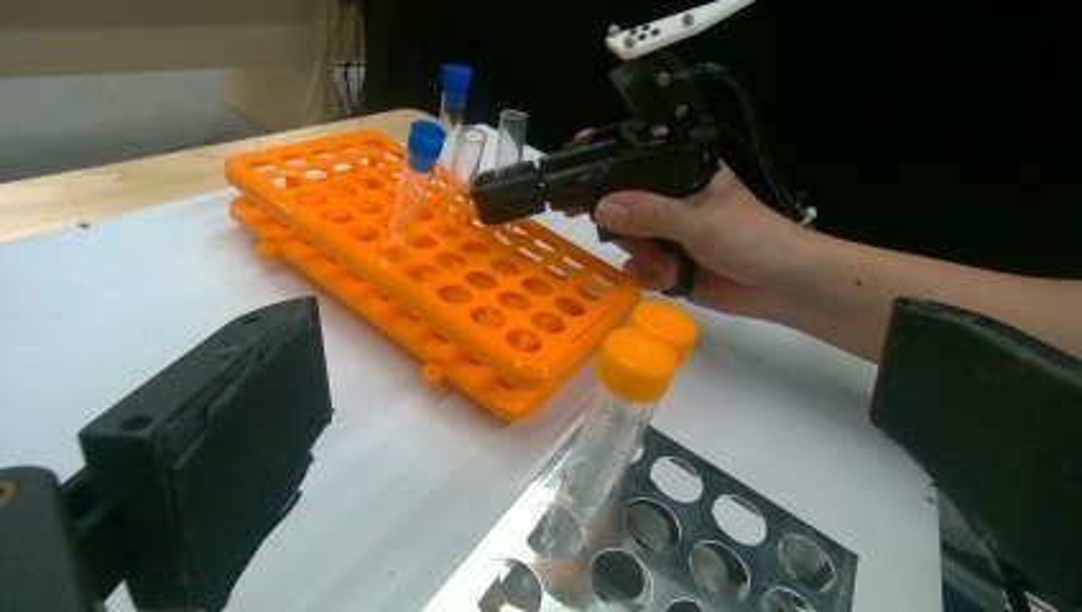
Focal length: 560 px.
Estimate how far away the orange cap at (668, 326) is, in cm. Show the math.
Physical size ≈ 2.1 cm
Endpoints: (638, 304), (693, 344)
Apparent size = √((693 − 638)² + (344 − 304)²) = 68 px
Distance = focal length × physical size / apparent size = 560 × 2.1 / 68 = 17.3 cm
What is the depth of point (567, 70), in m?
1.203
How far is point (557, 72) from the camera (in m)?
1.222
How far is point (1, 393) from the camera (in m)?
0.233
